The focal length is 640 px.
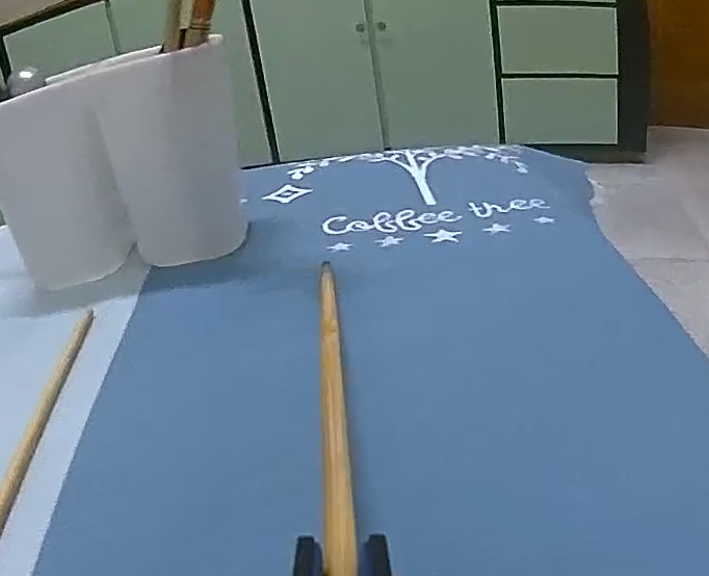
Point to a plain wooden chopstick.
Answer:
(335, 429)

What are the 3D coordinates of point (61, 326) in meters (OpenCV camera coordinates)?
(-0.156, 0.016, 0.316)

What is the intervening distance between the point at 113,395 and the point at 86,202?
14.0 cm

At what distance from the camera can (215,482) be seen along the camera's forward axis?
20.0 centimetres

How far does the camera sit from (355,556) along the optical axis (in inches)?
4.82

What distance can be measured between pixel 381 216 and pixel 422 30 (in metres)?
1.617

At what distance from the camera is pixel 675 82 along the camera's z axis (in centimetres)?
222.9

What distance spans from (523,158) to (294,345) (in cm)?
26.9

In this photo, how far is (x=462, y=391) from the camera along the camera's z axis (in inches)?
8.91

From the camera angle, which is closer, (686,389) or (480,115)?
(686,389)

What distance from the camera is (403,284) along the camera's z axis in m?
0.301

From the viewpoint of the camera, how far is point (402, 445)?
205mm

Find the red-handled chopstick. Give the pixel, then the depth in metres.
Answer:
(21,471), 0.214 metres

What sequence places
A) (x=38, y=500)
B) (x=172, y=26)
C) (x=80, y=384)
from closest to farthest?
(x=38, y=500) < (x=80, y=384) < (x=172, y=26)

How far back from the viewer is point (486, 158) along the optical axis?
1.460ft

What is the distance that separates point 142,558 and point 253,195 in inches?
11.83

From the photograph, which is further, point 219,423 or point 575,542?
point 219,423

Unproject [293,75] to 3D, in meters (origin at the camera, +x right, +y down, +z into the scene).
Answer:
(-0.185, -0.674, 1.927)

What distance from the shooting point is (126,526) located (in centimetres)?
18.6
